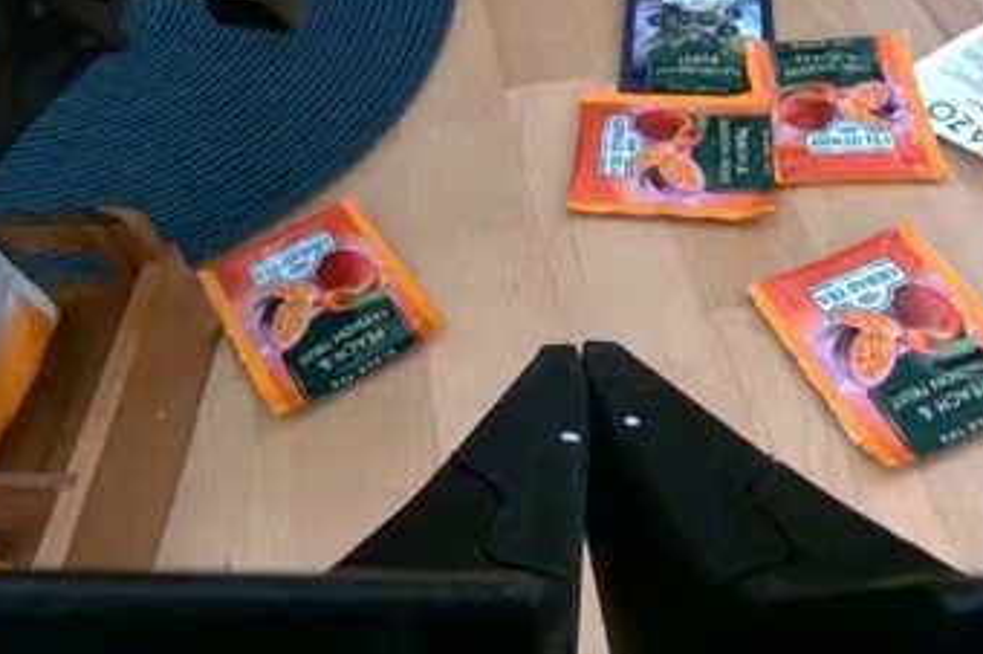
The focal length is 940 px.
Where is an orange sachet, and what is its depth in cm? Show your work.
Pixel: (920, 368)
Opposite edges: (845, 251), (974, 433)
Span in pixels = sqrt((974 - 845)^2 + (433 - 251)^2) = 223 px
Physical span: about 7.2 cm
Depth = focal length * physical span / span in pixels = 940 * 7.2 / 223 = 30.3 cm
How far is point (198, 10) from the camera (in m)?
0.460
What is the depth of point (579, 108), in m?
0.390
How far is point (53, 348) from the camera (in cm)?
32.6
